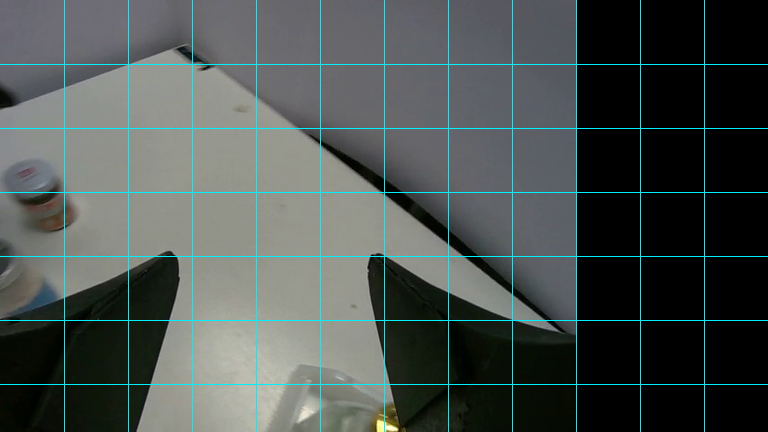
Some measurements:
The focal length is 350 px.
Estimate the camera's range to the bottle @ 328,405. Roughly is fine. Approx. 44 centimeters.
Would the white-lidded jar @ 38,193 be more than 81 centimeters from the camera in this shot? No.
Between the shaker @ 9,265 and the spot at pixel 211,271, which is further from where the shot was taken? The spot at pixel 211,271.
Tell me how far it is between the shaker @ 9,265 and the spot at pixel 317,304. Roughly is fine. Approx. 38 centimeters.
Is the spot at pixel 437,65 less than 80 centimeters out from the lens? Yes.
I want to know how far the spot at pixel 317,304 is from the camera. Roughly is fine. Approx. 52 centimeters.
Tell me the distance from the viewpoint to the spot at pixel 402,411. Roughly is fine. Approx. 11 centimeters.
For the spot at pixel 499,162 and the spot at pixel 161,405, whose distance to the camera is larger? The spot at pixel 499,162.
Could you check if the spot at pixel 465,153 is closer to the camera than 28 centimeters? No.
